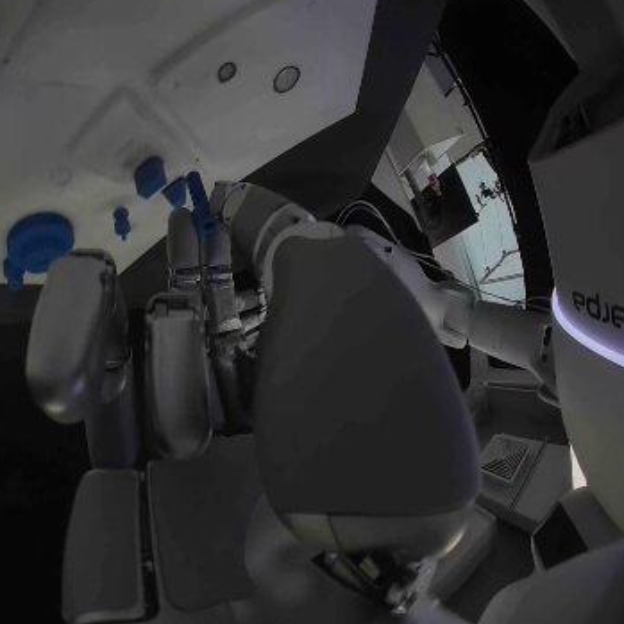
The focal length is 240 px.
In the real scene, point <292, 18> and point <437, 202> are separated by 170.5 cm, point to point.
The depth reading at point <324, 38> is 12.6 cm.
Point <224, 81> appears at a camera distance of 11.8 cm.
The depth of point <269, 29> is 10.0 cm.
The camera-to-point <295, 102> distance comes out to 17.6 cm.
